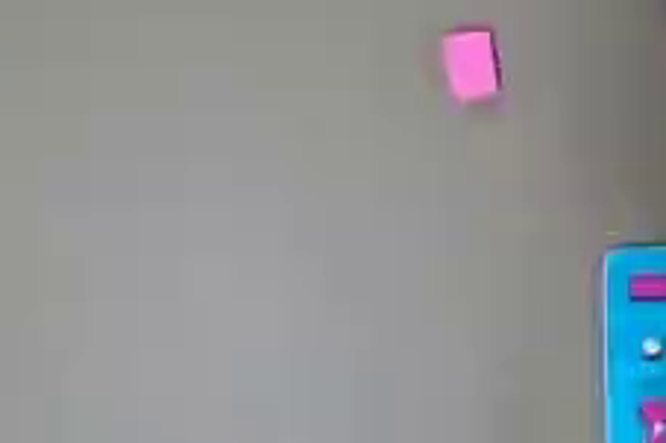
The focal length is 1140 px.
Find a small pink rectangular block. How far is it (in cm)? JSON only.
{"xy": [467, 45], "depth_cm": 56.8}
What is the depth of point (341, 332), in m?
0.608
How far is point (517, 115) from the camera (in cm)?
58.4
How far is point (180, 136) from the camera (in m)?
0.594
